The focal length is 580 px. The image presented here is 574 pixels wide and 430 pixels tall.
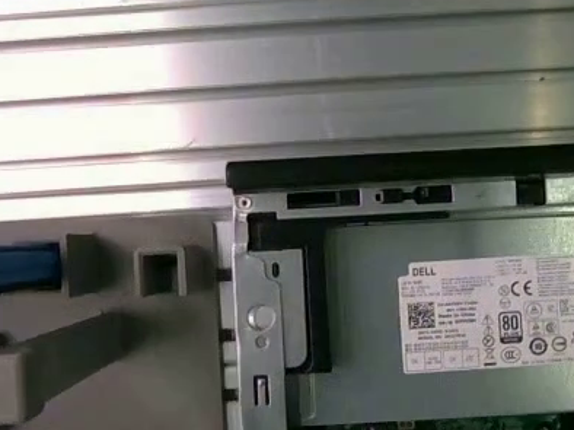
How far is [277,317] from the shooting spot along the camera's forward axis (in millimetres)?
206

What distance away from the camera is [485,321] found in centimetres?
21.4

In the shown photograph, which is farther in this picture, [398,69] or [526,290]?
[398,69]

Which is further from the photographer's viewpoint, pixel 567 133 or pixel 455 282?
pixel 567 133

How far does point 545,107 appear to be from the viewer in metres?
0.370

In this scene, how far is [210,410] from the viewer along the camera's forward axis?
0.372 meters

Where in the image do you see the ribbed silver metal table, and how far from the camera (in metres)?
[290,76], 0.381 metres

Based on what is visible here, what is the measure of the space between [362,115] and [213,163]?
0.334ft

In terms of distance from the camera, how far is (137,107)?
0.387 meters

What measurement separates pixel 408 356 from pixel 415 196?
0.061 metres

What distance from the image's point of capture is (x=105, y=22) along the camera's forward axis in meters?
0.390

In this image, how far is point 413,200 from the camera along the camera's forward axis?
208 mm

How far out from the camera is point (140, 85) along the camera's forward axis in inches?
15.24

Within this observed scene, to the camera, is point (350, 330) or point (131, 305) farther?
point (131, 305)

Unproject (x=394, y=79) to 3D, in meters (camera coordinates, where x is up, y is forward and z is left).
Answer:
(0.088, 0.377, -0.070)

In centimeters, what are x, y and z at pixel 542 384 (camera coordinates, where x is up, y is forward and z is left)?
(-6.5, 21.2, -9.8)

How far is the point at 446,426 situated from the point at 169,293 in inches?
7.66

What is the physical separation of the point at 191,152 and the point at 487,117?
0.638ft
